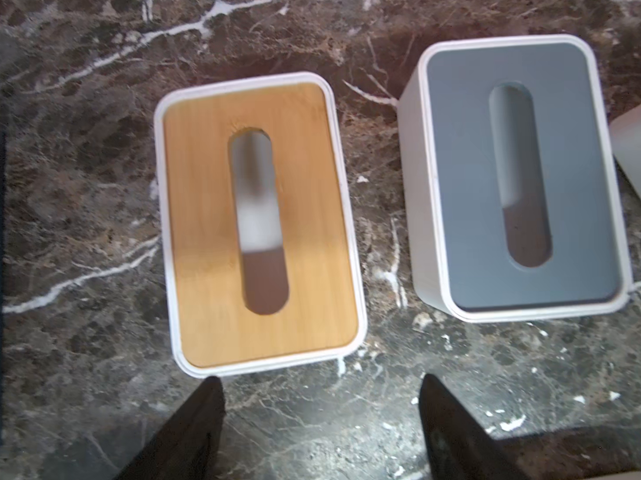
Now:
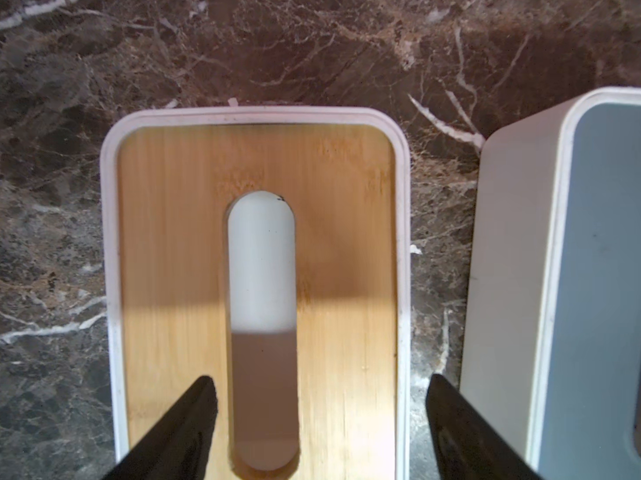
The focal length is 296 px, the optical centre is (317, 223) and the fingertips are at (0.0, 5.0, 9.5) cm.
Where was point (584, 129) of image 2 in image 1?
[433, 66]
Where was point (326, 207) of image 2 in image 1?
[289, 132]
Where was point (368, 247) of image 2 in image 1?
[316, 151]
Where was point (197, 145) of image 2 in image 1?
[209, 107]
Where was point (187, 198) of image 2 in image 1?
[206, 140]
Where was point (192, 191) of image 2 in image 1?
[208, 135]
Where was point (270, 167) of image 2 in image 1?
[253, 113]
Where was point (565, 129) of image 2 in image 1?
[423, 69]
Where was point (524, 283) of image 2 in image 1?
[423, 168]
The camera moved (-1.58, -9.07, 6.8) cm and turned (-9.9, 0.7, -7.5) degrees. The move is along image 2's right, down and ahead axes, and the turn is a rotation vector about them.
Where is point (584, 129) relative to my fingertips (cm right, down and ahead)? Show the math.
Match in image 1: (433, 66)
Lens distortion: small
Corrected for the turn = (433, 66) rotated by (9.9, -0.7, 7.5) degrees = (467, 13)
Parallax in x = 467 - 584 = -117 px
Pixels from centre = 467 - 317 = 150 px
Depth = (focal length * move right - pixels from centre * move ahead) / parallax = (296 * (-1.58) - 150 * 6.8) / (-117) = (-467.68 - 1020) / (-117) = -1487.68 / (-117) = 12.7 cm
Right of the camera ~ 11.5 cm
Down from the camera ~ -3.8 cm
From the fingertips = (right, down, depth) - fingertips = (11.5, -3.8, 12.7) - (0.0, 5.0, 9.5) = (11.5, -8.8, 3.2) cm
Is that point where the fingertips would close? no
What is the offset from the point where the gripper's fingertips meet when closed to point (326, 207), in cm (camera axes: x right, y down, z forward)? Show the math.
Match in image 1: (289, 132)
Lens distortion: small
Corrected for the turn = (289, 132) rotated by (9.9, -0.7, 7.5) degrees = (300, 69)
Parallax in y = 69 - 207 = -138 px
Pixels from centre = 69 - 223 = -154 px
Depth = (focal length * move down - pixels from centre * move ahead) / parallax = (296 * (-9.07) - (-154) * 6.8) / (-138) = (-2684.72 - (-1047.2)) / (-138) = -1637.52 / (-138) = 11.9 cm
Right of the camera = (x - centre x) * depth / focal length = (326 - 317) * 11.9 / 296 = 0.4 cm
Down from the camera = (y - centre y) * depth / focal length = (207 - 223) * 11.9 / 296 = -0.6 cm
From the fingertips = (right, down, depth) - fingertips = (0.4, -0.6, 11.9) - (0.0, 5.0, 9.5) = (0.4, -5.6, 2.4) cm
Is that point where the fingertips would close? no
